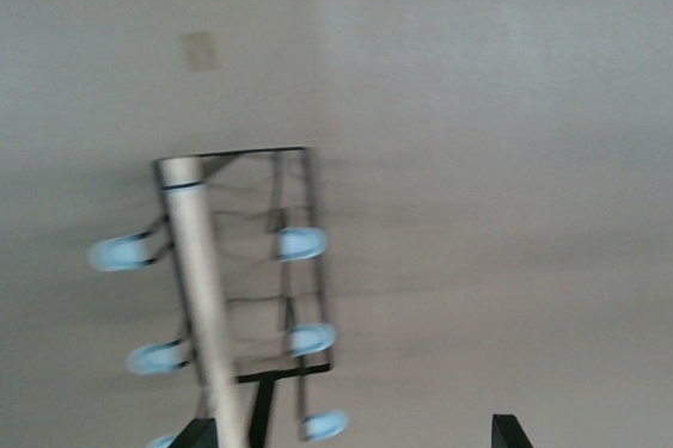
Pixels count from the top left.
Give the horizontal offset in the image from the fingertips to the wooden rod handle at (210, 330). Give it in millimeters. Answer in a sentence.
The off-center distance of the wooden rod handle at (210, 330) from the gripper centerline is 94 millimeters left.

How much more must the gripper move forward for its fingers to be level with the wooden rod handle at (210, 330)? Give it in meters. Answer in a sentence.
The approach-axis offset between the TCP and the wooden rod handle at (210, 330) is 0.112 meters.

